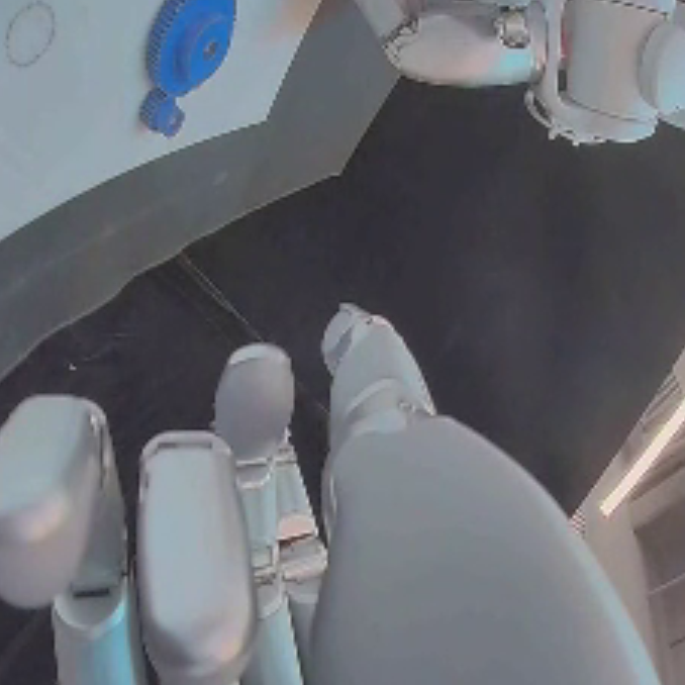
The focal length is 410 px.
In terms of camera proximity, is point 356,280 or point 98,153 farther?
point 356,280

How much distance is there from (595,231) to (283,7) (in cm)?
81.2

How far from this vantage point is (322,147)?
591mm

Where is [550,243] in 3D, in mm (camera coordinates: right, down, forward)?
(460, -195, 854)

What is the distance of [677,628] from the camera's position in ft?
5.515

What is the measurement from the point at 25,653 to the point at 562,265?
1.207 m

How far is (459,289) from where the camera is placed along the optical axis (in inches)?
36.93

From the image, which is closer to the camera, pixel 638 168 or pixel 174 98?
pixel 174 98

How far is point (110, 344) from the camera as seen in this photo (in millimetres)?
793

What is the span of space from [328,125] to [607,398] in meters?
0.930

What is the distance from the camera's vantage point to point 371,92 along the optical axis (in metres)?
0.607

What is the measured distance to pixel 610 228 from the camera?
2.654 feet

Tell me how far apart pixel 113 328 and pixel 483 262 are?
81.1 centimetres

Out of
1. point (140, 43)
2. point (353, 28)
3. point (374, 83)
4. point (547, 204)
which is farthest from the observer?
point (547, 204)

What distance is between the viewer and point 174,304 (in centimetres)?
90.7

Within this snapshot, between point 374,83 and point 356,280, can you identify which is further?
point 356,280

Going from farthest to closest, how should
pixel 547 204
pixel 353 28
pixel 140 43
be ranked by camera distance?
pixel 547 204 → pixel 353 28 → pixel 140 43

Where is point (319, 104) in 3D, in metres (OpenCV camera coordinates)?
(-0.030, -0.233, 0.480)

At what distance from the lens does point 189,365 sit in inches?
35.01

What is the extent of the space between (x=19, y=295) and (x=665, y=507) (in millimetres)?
3134

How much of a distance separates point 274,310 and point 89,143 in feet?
2.685

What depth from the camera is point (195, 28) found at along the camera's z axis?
203mm

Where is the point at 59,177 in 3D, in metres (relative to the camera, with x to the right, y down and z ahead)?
(-0.157, -0.081, 0.199)
